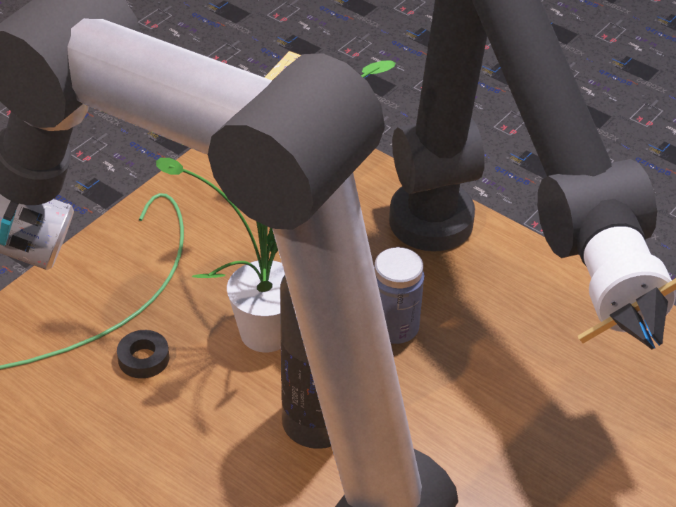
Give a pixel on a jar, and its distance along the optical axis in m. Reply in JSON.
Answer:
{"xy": [400, 291], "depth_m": 1.660}

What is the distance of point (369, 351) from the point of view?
1.219 meters

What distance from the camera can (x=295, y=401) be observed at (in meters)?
1.566

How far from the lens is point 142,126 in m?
1.181

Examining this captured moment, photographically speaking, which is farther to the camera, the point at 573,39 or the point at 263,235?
the point at 573,39

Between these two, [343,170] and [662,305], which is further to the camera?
[662,305]

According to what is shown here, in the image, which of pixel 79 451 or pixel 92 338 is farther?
pixel 92 338

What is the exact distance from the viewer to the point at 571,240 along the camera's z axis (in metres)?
1.417

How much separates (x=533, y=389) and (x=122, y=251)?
582 millimetres

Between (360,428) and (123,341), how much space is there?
0.524 meters

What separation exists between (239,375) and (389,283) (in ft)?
0.727

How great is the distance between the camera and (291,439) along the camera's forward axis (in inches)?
63.92

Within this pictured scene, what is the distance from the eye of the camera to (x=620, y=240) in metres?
1.364

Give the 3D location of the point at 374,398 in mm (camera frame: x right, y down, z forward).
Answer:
(34, 134, 1252)

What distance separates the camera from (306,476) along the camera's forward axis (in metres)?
1.587

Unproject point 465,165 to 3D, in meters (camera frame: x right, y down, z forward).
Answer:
(0.166, -0.115, 1.769)

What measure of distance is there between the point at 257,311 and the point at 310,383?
0.160 metres

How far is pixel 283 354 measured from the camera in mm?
1534
